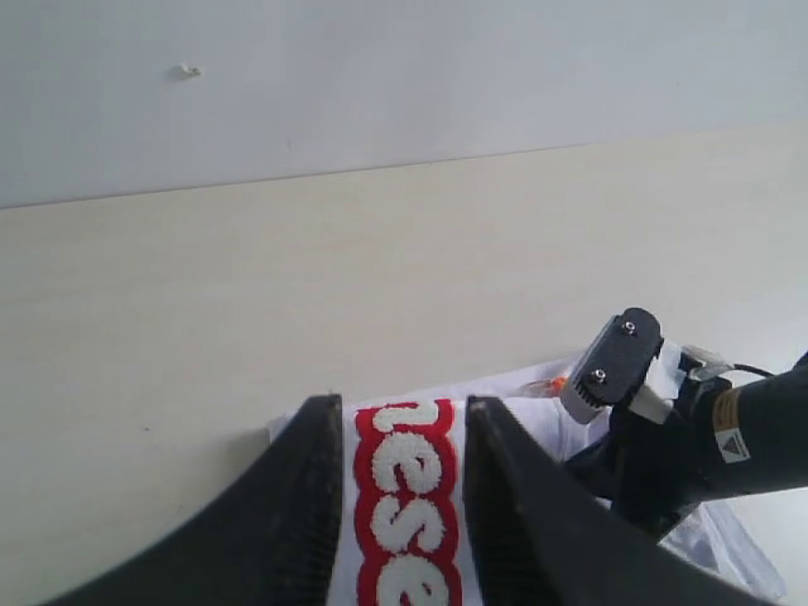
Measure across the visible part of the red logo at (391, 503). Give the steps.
Real size ~ 6.3 cm
Edges: (357, 505), (451, 501)
Size in pixels = sqrt((451 - 357)**2 + (505 - 501)**2) = 94 px
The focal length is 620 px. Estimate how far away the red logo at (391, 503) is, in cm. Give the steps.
Depth = focal length * real size / size in pixels = 620 * 6.3 / 94 = 41.6 cm
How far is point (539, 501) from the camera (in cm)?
8.0
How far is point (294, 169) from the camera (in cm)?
61.9
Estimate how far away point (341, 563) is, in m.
0.38
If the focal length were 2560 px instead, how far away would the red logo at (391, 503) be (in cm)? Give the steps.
Depth = focal length * real size / size in pixels = 2560 * 6.3 / 94 = 171.6 cm
